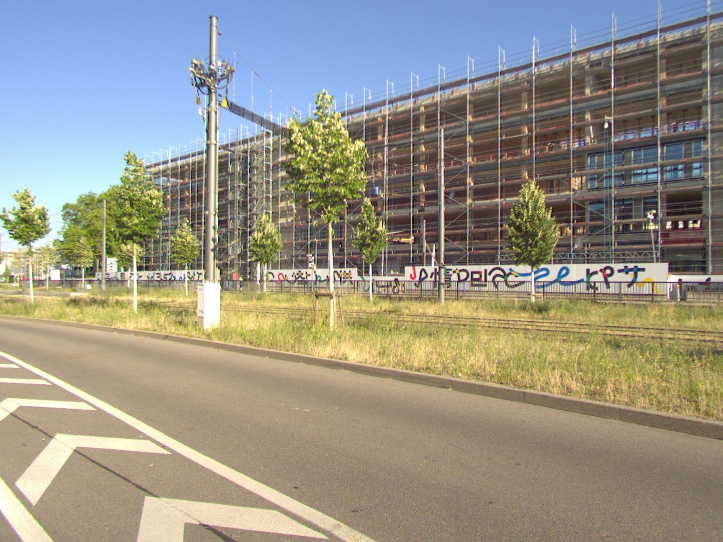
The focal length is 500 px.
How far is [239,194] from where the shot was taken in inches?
2782

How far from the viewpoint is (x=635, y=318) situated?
1876 cm

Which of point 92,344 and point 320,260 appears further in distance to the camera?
point 320,260

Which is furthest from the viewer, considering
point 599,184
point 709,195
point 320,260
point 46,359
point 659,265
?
point 320,260

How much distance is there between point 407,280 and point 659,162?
21.2 metres

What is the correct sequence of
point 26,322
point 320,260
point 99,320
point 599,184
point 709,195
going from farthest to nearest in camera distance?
1. point 320,260
2. point 599,184
3. point 709,195
4. point 26,322
5. point 99,320

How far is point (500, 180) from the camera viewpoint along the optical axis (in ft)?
152

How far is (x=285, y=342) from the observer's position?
33.8ft

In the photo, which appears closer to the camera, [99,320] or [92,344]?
[92,344]

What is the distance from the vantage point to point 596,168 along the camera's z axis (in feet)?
138

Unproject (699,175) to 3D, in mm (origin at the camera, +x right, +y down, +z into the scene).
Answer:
(24547, -6755, 37063)

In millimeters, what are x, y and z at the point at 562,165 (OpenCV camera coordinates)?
(18213, -9343, 45802)

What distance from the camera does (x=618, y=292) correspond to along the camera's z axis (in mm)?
34486

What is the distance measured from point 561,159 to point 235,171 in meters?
40.4

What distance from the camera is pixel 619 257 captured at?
1603 inches

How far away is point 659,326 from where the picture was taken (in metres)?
17.5

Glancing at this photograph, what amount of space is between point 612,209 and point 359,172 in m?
35.2

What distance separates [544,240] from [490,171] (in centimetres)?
2575

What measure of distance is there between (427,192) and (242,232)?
2562 centimetres

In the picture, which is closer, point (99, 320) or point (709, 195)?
point (99, 320)

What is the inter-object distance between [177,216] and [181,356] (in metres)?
72.4

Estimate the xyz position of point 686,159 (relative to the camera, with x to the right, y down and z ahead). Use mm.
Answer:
(23429, -7807, 36766)

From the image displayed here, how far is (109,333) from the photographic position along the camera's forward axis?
1393 centimetres
